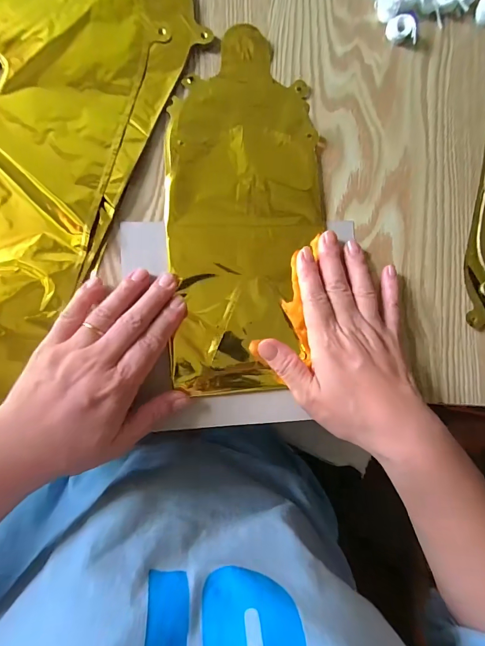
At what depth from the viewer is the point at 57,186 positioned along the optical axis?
0.273 m

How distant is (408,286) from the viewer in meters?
0.306

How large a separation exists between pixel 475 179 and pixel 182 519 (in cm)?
37.9

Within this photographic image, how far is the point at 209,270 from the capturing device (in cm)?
28.4

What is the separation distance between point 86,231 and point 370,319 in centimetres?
22.8

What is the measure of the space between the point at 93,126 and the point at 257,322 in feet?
0.660

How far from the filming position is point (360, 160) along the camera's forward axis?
1.021 feet

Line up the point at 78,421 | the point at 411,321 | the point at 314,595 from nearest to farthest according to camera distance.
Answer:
the point at 314,595 → the point at 78,421 → the point at 411,321

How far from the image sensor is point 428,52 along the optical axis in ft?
1.071

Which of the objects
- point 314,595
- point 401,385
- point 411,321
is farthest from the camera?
point 411,321

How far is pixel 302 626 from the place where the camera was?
168 mm

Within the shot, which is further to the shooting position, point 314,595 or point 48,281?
point 48,281

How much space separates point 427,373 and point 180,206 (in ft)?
0.820

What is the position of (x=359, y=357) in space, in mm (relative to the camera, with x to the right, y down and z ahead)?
(84, 25, 253)

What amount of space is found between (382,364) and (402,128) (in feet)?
0.720

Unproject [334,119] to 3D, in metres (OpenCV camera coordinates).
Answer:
(0.081, -0.177, 0.309)

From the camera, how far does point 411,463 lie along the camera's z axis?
230mm

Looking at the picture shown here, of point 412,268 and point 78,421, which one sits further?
point 412,268

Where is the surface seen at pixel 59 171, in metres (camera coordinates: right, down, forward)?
(-0.139, -0.116, 0.273)

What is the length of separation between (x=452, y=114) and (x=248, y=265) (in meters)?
0.242

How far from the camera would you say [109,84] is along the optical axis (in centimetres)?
28.5

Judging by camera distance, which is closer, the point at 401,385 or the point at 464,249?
the point at 401,385

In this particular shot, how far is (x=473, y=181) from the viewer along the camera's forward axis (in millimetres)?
322
